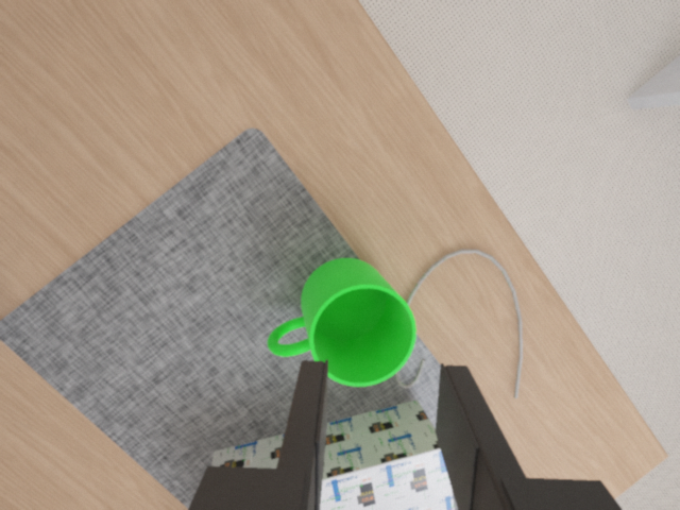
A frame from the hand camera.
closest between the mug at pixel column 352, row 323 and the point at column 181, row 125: point at column 181, row 125
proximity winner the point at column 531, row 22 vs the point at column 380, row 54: point at column 380, row 54
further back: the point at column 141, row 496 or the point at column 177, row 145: point at column 141, row 496
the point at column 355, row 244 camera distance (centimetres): 46.1
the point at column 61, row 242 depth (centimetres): 41.8
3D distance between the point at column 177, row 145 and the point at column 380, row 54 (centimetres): 20.2
